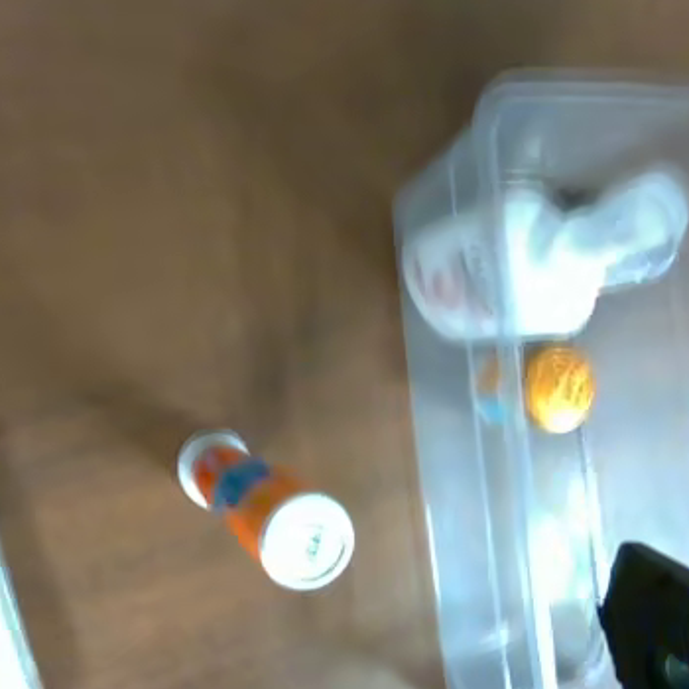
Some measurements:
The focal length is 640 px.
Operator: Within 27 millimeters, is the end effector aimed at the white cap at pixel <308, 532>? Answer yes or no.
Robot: No.
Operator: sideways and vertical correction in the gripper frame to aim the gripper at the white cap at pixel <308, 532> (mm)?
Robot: right: 2 / down: 51
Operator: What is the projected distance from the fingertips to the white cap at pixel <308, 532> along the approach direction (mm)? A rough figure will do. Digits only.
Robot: 69
